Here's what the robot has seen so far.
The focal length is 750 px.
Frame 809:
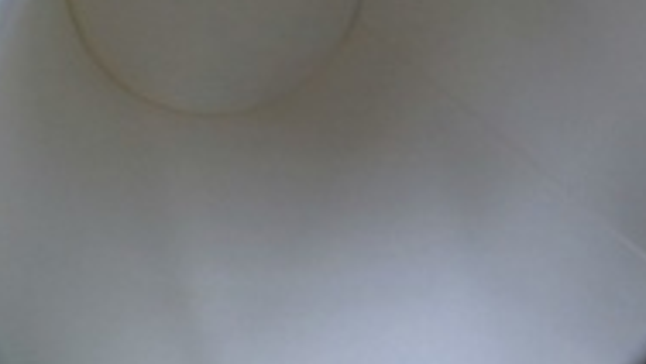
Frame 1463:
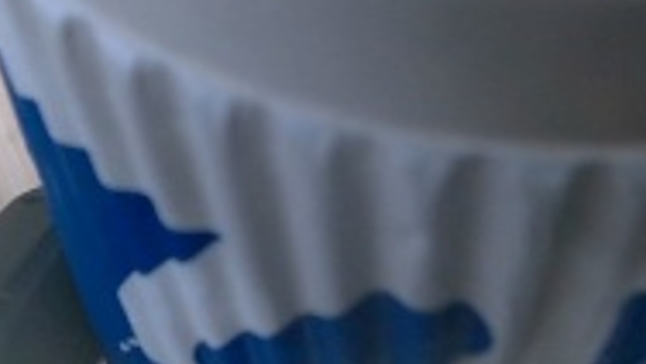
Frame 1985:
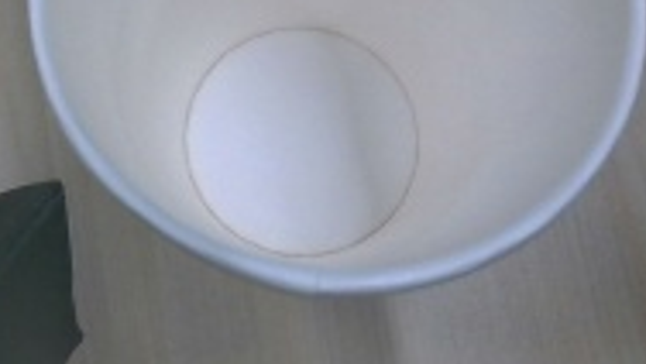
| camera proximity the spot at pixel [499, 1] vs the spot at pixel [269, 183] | spot at pixel [499, 1] |
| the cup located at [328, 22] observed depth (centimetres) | 18.0 |
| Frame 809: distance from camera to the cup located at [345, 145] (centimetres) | 14.4 |
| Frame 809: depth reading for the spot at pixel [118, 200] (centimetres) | 10.9 |
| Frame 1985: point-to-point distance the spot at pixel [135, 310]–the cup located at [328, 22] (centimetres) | 8.2 |
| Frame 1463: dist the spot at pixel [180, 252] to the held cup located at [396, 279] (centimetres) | 1.5 |
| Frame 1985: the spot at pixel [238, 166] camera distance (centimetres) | 18.0 |
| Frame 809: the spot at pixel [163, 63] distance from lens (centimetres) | 16.1 |
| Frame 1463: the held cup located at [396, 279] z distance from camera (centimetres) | 4.8 |
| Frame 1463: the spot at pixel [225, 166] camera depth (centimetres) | 4.5 |
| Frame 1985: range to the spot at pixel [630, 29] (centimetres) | 10.0 |
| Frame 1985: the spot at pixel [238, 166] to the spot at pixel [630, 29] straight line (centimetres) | 10.2 |
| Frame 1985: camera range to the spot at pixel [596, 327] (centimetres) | 18.3 |
